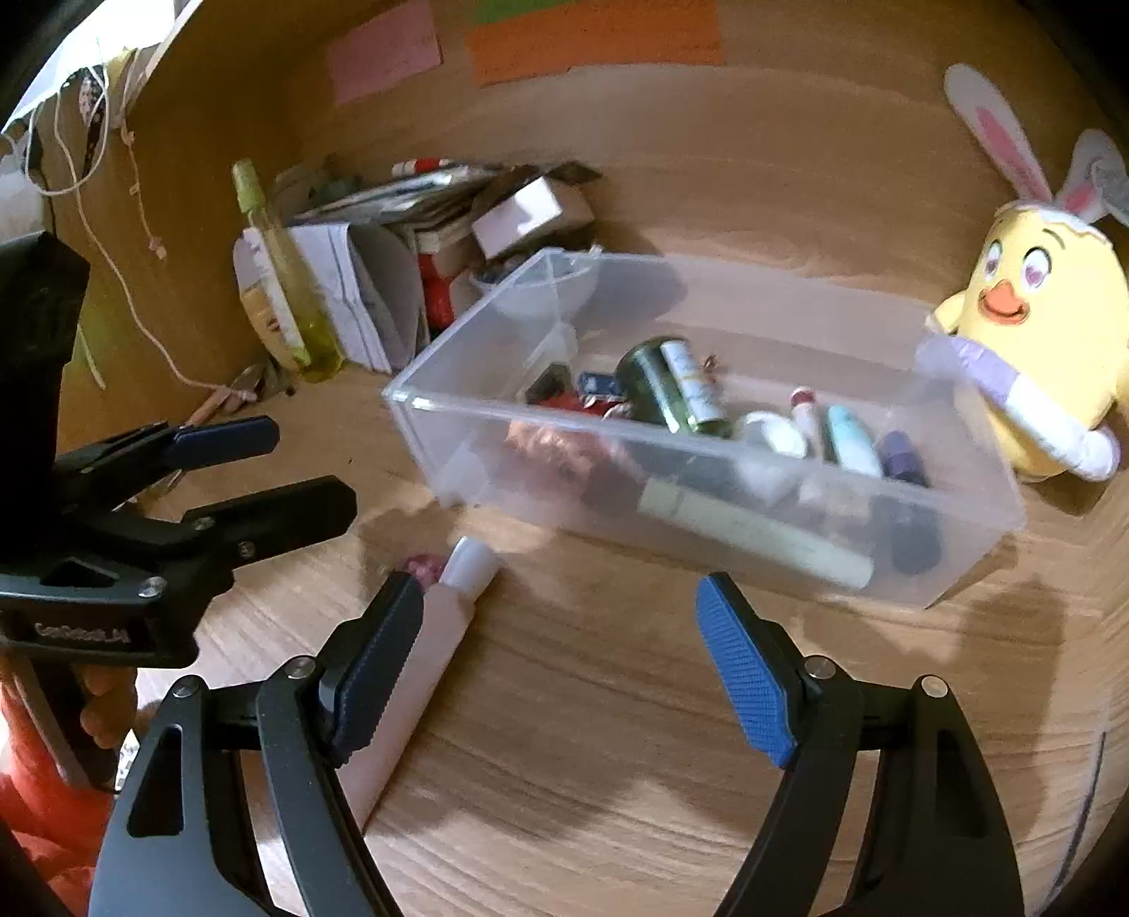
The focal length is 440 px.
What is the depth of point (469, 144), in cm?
31.3
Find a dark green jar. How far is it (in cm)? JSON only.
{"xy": [668, 389], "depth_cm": 18.4}
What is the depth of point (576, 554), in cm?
19.7
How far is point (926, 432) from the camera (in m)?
0.177
